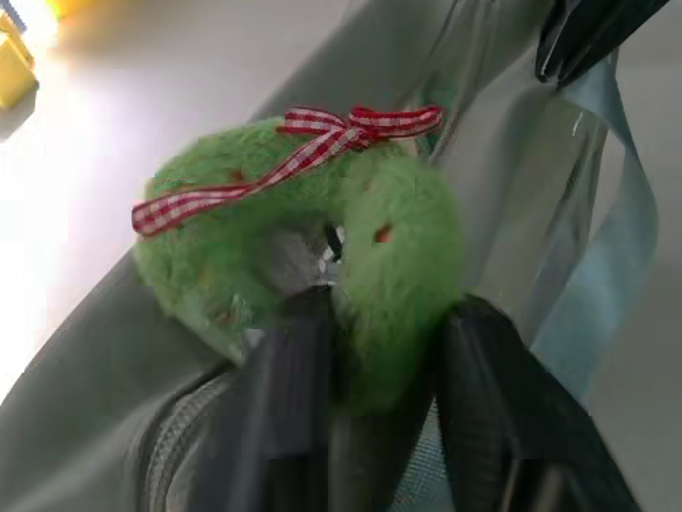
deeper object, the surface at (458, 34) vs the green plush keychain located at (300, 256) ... The surface at (458, 34).
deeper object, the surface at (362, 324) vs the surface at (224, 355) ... The surface at (224, 355).
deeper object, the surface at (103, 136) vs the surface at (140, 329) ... The surface at (103, 136).
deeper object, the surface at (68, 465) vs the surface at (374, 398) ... The surface at (68, 465).
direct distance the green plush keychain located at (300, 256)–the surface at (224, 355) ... 0.027 meters.
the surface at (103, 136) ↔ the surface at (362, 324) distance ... 0.417 meters.
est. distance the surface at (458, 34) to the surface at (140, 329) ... 0.128 meters.
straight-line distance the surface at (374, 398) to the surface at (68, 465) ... 0.068 meters.
